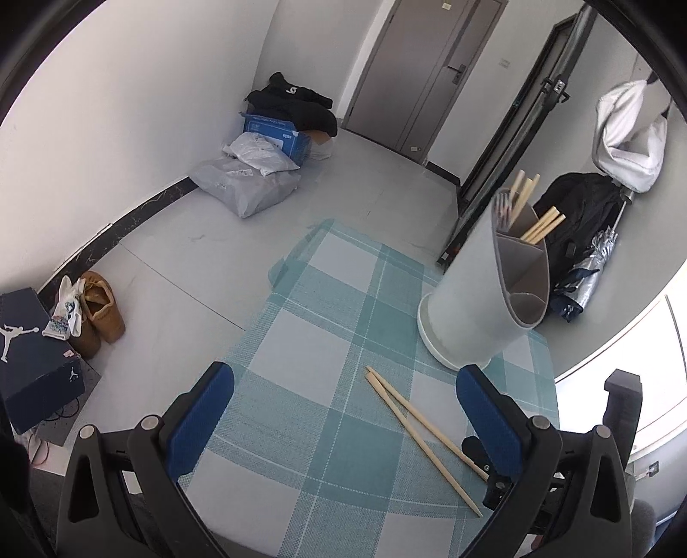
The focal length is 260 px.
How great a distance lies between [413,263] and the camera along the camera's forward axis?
37.4 centimetres

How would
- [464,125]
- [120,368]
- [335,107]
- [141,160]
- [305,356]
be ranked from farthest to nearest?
[335,107] → [464,125] → [141,160] → [120,368] → [305,356]

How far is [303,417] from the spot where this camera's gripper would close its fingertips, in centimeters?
9.1

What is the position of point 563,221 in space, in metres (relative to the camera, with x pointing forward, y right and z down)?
(0.371, 0.434, -0.142)

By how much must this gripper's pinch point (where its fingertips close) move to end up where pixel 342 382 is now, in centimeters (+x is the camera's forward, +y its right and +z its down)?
(9.1, 0.0, 4.3)

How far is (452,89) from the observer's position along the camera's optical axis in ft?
5.274

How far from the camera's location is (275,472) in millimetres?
154

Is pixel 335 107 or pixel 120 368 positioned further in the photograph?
pixel 335 107

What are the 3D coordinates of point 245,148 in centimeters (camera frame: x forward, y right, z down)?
(96.7, -42.0, -62.7)

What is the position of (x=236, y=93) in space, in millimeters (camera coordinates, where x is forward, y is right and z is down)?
(815, -449, -845)

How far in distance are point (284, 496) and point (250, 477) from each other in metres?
0.028

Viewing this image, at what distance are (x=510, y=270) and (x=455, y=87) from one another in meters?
2.314

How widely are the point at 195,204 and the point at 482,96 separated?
2.281 m

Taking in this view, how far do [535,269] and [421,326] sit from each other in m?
0.149

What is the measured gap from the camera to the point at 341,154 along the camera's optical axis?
1.673 meters

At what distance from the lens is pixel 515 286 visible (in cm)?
26.0

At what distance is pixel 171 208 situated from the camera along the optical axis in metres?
0.839

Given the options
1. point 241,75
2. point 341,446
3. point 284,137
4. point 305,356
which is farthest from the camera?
point 284,137

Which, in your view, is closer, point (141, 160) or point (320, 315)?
point (320, 315)

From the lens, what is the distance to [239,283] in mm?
754

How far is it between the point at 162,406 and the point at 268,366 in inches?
19.10

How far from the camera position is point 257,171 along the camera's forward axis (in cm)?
95.1

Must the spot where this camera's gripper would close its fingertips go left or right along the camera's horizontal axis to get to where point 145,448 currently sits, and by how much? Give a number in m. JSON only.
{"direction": "left", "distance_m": 0.054}

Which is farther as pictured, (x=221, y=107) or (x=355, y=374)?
(x=221, y=107)

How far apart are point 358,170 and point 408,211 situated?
458mm

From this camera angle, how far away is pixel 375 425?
0.204 m

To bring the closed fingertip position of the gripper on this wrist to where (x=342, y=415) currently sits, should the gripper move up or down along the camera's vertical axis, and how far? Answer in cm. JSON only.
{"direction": "down", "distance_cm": 6.5}
